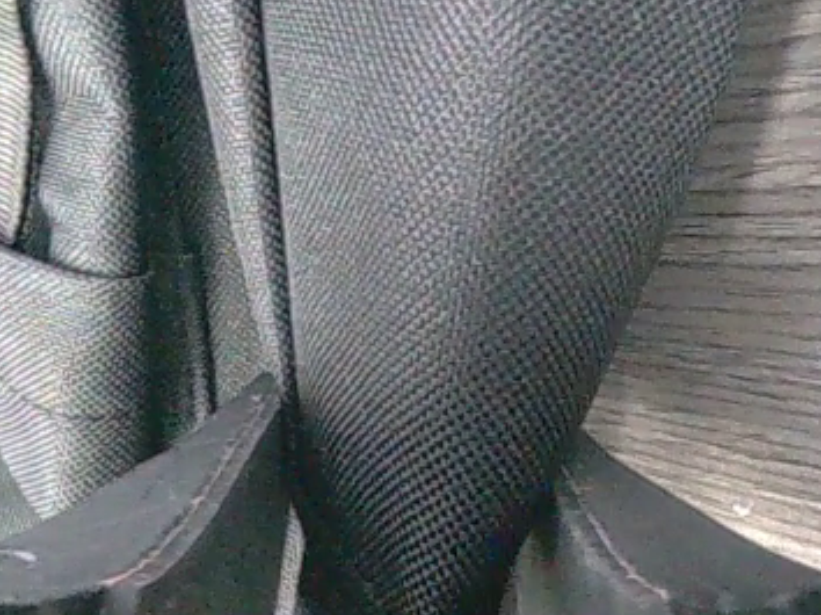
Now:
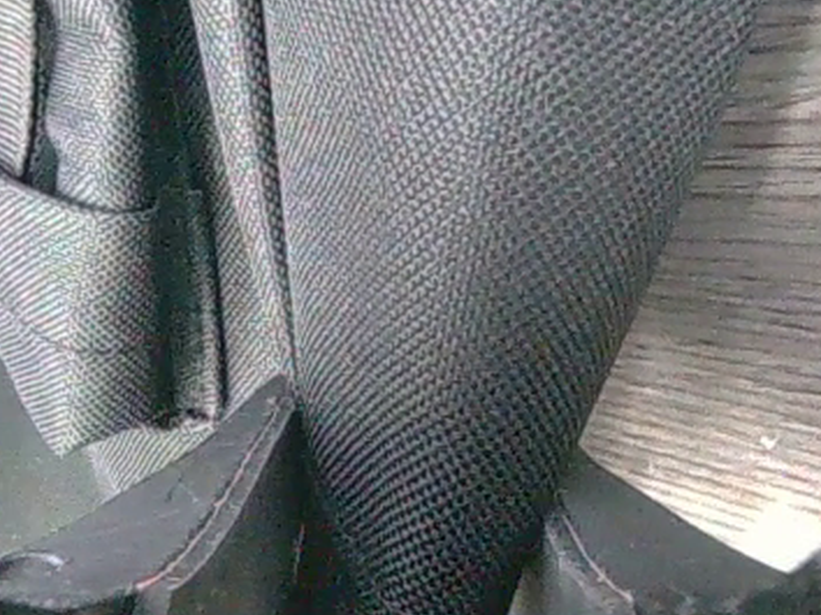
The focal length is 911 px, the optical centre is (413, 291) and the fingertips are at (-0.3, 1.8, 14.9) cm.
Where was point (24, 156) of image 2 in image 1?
[16, 224]
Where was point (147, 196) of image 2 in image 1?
[142, 261]
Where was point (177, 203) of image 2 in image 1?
[170, 268]
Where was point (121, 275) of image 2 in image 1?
[115, 340]
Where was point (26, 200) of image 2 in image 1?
[19, 268]
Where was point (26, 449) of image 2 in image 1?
[11, 517]
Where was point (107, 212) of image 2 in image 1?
[102, 278]
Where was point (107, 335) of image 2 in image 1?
[100, 401]
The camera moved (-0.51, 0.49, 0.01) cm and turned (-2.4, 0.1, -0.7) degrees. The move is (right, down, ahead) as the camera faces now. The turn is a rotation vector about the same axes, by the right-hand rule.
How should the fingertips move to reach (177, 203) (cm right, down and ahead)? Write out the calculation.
Same point in image 1: (170, 268)
Lens distortion: small
With the camera's turn undone = (170, 268) rotated by (2.4, -0.1, 0.7) degrees = (168, 227)
Disparity in y = 227 − 203 = 24 px
Pixels from centre = 227 − 291 = -64 px
Depth = (focal length × move down − pixels from centre × move ahead) ÷ disparity = (911 × 0.49 − (-64) × 0.01) ÷ 24 = (446.39 − (-0.64)) ÷ 24 = 447.03 ÷ 24 = 18.6 cm
Right of the camera = (x − centre x) × depth ÷ focal length = (177 − 413) × 18.6 ÷ 911 = -4.8 cm
Down from the camera = (y − centre y) × depth ÷ focal length = (203 − 291) × 18.6 ÷ 911 = -1.8 cm
From the fingertips = (right, down, depth) − fingertips = (-4.8, -1.8, 18.6) − (-0.3, 1.8, 14.9) = (-4.5, -3.6, 3.7) cm
If I closed now, would that point be between the fingertips? no
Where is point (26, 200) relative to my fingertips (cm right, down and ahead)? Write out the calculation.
Same point in image 1: (19, 268)
Lens distortion: small
With the camera's turn undone = (19, 268) rotated by (2.4, -0.1, 0.7) degrees = (17, 225)
Disparity in y = 225 − 200 = 25 px
Pixels from centre = 225 − 291 = -66 px
Depth = (focal length × move down − pixels from centre × move ahead) ÷ disparity = (911 × 0.49 − (-66) × 0.01) ÷ 25 = (446.39 − (-0.66)) ÷ 25 = 447.05 ÷ 25 = 17.9 cm
Right of the camera = (x − centre x) × depth ÷ focal length = (26 − 413) × 17.9 ÷ 911 = -7.6 cm
Down from the camera = (y − centre y) × depth ÷ focal length = (200 − 291) × 17.9 ÷ 911 = -1.8 cm
From the fingertips = (right, down, depth) − fingertips = (-7.6, -1.8, 17.9) − (-0.3, 1.8, 14.9) = (-7.3, -3.6, 3.0) cm
If I closed now, would that point be between the fingertips? no
